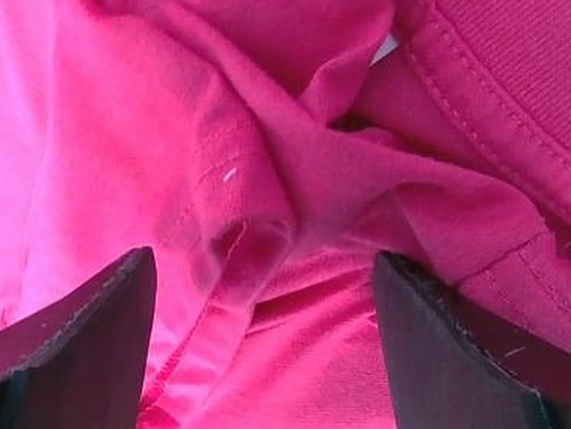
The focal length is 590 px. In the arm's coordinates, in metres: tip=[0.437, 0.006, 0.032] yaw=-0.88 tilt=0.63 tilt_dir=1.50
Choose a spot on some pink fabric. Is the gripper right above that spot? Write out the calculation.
Pink fabric: pixel (77, 77)
Going straight down, the gripper lands at: (247, 280)
Gap right in the picture: about -0.037 m
Gap up in the picture: about 0.048 m
Picture right, in the arm's axes = (cos(yaw), sin(yaw)) = (cos(-0.88), sin(-0.88)) = (0.637, -0.771)
Picture up, in the arm's axes = (-sin(yaw), cos(yaw)) = (0.771, 0.637)
Move = gap right * picture right + gap up * picture up = -0.037 * (0.637, -0.771) + 0.048 * (0.771, 0.637) = (0.013, 0.059) m
Goal = tip + move = (0.437, 0.006) + (0.013, 0.059) = (0.450, 0.065) m
Length of the move = sqrt(0.013^2 + 0.059^2) = 0.060 m
Lined up (within 0.02 m)? 0.060 >= 0.02, so no
